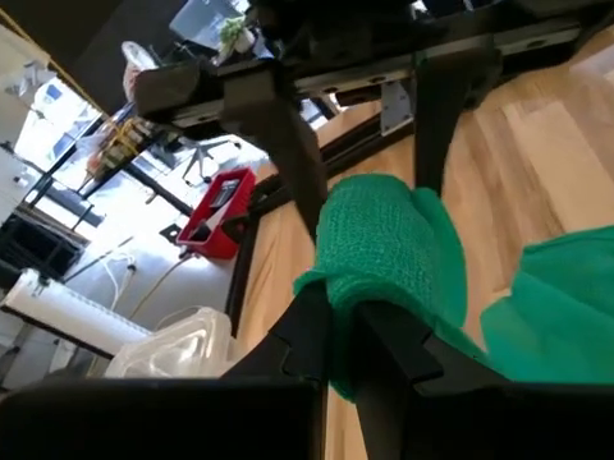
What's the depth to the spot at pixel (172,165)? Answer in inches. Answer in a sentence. The spot at pixel (172,165) has a depth from the camera of 140.5 inches.
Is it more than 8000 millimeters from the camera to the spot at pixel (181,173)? Nope
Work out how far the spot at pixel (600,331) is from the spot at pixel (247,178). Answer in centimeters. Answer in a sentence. As the crow flies, the spot at pixel (600,331) to the spot at pixel (247,178) is 250.6 centimeters.
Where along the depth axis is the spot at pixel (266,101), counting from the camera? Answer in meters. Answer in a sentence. The distance from the camera to the spot at pixel (266,101) is 0.171 meters.
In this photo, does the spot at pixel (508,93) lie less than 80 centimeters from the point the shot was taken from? Yep
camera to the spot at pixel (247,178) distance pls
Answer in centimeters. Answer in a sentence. The camera sees the spot at pixel (247,178) at a depth of 271.2 centimeters.
